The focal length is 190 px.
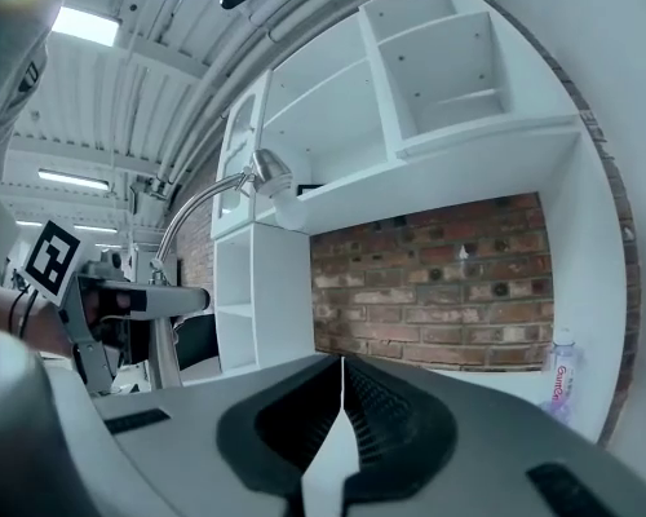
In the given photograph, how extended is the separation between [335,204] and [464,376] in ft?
1.725

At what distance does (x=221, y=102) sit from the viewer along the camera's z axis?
1.286 m

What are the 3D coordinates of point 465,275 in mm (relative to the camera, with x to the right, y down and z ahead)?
(379, 46, 439)

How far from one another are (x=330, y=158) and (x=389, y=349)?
2.304 ft

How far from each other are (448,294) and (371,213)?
309 mm

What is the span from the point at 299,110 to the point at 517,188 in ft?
1.992

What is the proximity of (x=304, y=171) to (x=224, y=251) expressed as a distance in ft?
1.398

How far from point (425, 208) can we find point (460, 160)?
0.714ft

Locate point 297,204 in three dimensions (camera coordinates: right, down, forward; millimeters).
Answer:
(-38, -80, 286)

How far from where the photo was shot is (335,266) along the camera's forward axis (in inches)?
28.37

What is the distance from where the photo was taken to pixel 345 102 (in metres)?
0.466

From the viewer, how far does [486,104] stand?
1.108 feet

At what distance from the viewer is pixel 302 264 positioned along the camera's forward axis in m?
0.658

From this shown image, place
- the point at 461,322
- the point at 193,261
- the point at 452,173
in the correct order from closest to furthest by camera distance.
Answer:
the point at 452,173, the point at 461,322, the point at 193,261

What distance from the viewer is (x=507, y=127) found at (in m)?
0.162

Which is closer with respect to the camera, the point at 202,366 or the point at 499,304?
the point at 499,304

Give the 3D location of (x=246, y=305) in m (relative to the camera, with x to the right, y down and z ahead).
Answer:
(-0.279, 0.168, 0.679)

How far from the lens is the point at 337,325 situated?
697 mm

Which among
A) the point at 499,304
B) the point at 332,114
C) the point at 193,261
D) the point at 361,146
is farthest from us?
the point at 193,261

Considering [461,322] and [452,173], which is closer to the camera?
[452,173]

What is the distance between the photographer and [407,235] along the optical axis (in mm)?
552

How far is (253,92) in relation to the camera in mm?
635
